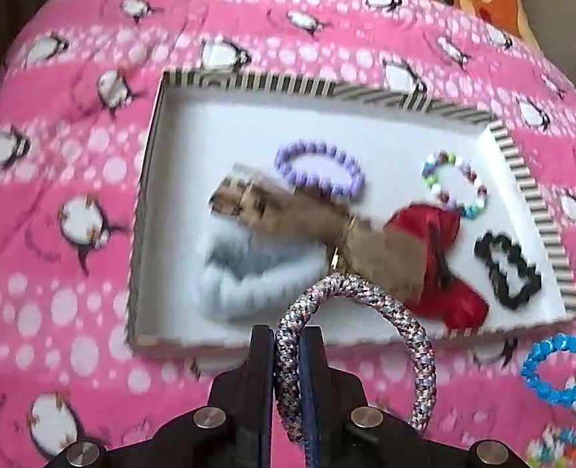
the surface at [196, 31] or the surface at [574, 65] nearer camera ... surface at [196, 31]
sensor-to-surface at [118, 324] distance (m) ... 0.231
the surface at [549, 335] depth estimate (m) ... 0.288
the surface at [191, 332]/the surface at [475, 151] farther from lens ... surface at [475, 151]
